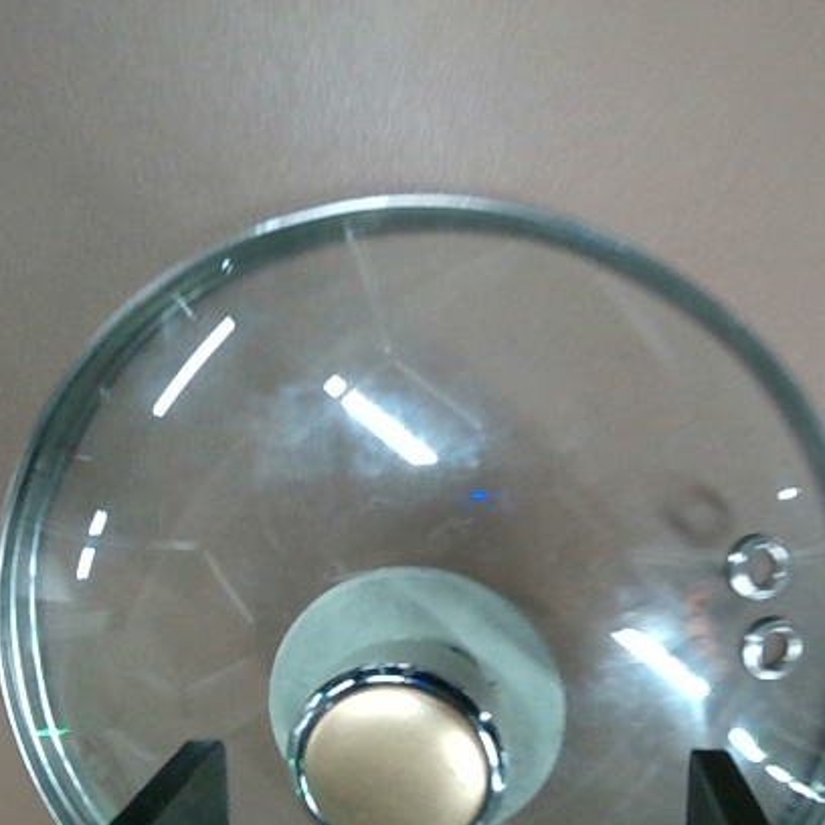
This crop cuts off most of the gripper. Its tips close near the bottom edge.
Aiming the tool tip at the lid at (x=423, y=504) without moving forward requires 1.2 cm left and 5.5 cm up.
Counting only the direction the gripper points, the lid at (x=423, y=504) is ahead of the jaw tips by 5.2 cm.
